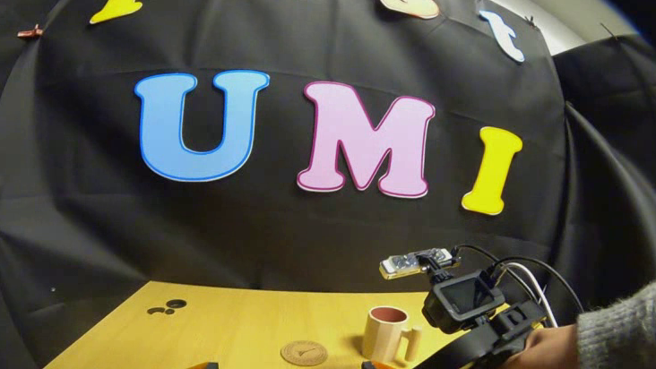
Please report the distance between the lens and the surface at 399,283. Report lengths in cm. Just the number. 79.1
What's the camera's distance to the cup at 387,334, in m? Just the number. 0.435
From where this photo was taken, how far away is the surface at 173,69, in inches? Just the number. 23.5
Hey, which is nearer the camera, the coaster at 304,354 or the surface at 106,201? coaster at 304,354
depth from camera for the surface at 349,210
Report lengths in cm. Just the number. 72.8
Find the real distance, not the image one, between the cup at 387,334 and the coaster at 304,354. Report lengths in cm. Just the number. 16.2
